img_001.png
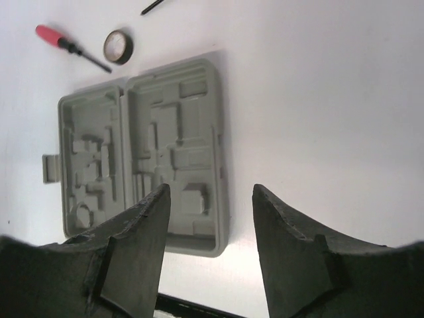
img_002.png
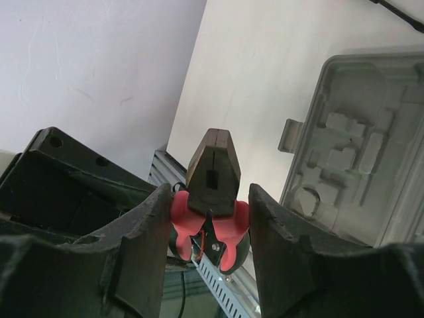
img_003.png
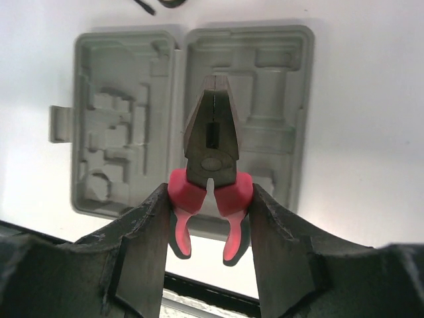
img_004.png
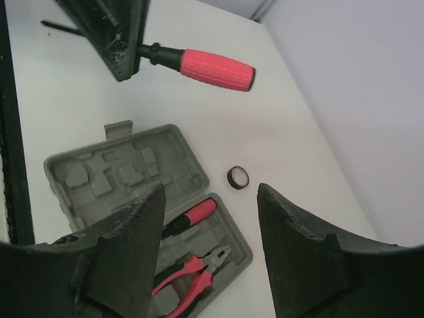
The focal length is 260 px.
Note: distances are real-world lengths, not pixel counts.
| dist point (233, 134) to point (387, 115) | 388 mm |
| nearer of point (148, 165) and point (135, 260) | point (135, 260) |
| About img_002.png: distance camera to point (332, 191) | 281 mm |
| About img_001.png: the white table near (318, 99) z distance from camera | 236 mm |
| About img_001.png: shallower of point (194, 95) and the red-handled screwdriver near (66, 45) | point (194, 95) |
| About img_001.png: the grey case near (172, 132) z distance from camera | 285 mm |
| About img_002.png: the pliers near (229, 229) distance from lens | 144 mm |
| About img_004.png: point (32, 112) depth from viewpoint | 335 mm |
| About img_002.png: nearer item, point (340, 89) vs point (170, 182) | point (340, 89) |
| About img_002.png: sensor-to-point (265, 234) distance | 100 mm |
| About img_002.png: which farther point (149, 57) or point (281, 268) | point (149, 57) |
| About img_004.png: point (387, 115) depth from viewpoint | 612 mm |
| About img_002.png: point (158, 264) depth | 100 mm |
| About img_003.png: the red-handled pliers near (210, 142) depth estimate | 112 mm |
